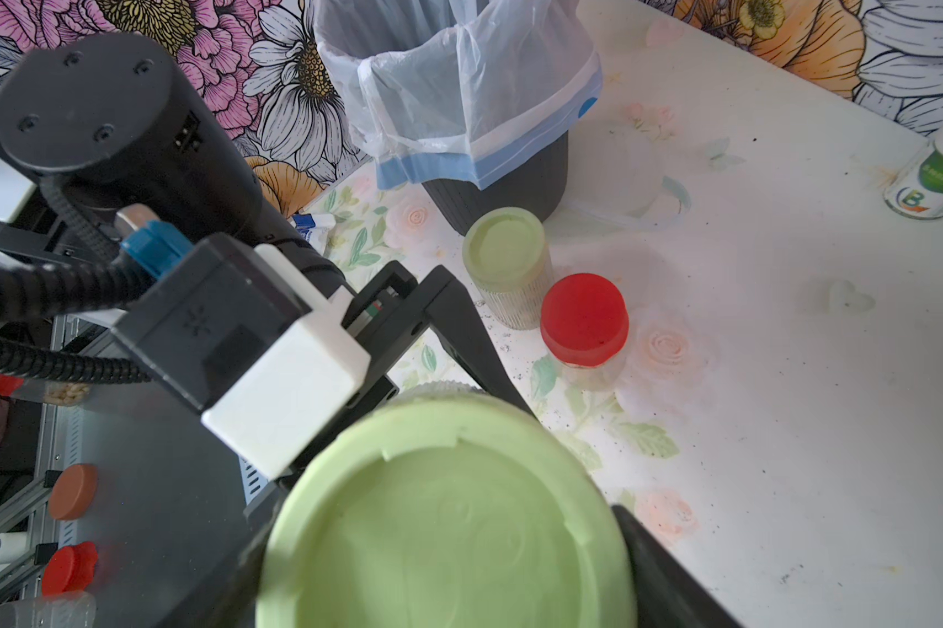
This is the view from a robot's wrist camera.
Compared with the green lid at (445, 521), does the red lid at (585, 326) need the focus ring turned more toward minimum focus? -> no
In a nearest-first ordering of the red lid at (585, 326) and the green lid at (445, 521) by distance from the camera, would placing the green lid at (445, 521) second be wrong or correct? -> wrong
